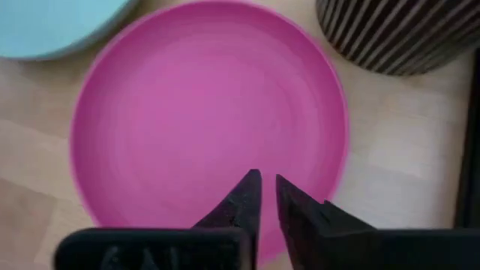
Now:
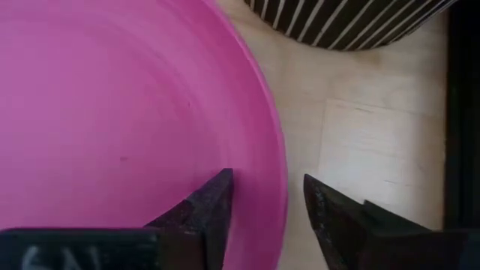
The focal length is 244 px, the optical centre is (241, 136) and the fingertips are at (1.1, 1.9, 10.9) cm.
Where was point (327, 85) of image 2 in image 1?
[381, 98]
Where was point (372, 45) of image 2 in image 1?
[416, 72]
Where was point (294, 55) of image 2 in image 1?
[359, 78]
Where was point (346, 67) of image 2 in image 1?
[396, 87]
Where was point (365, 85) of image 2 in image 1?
[408, 99]
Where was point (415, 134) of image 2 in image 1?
[442, 134]
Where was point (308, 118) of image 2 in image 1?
[367, 118]
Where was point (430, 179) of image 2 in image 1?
[450, 165]
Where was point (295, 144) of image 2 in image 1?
[358, 134]
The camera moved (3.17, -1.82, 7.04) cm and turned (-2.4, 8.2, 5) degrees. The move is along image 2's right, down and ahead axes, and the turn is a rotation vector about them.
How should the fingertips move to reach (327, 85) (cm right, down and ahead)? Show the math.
Same point in image 1: (381, 98)
Lens distortion: small
With the camera's turn undone = (381, 98) rotated by (2.4, -8.2, -5) degrees = (335, 80)
Parallax in x = 335 - 327 = 8 px, too small to triangulate
Estimated depth: about 11.2 cm
Right of the camera = (x - centre x) * depth / focal length = (327 - 241) * 11.2 / 244 = 3.9 cm
Down from the camera = (y - centre y) * depth / focal length = (85 - 136) * 11.2 / 244 = -2.3 cm
From the fingertips = (right, down, depth) - fingertips = (3.9, -2.3, 11.2) - (1.1, 1.9, 10.9) = (2.8, -4.2, 0.3) cm
Is that point where the fingertips would close? no
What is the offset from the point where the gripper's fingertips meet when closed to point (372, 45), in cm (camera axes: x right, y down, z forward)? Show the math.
Same point in image 1: (416, 72)
Lens distortion: small
With the camera's turn undone = (416, 72) rotated by (2.4, -8.2, -5) degrees = (364, 54)
Parallax in y = 54 - 45 = 9 px, too small to triangulate
Estimated depth: about 11.2 cm
Right of the camera = (x - centre x) * depth / focal length = (372 - 241) * 11.2 / 244 = 6.0 cm
Down from the camera = (y - centre y) * depth / focal length = (45 - 136) * 11.2 / 244 = -4.2 cm
From the fingertips = (right, down, depth) - fingertips = (6.0, -4.2, 11.2) - (1.1, 1.9, 10.9) = (4.9, -6.1, 0.3) cm
Is that point where the fingertips would close? no
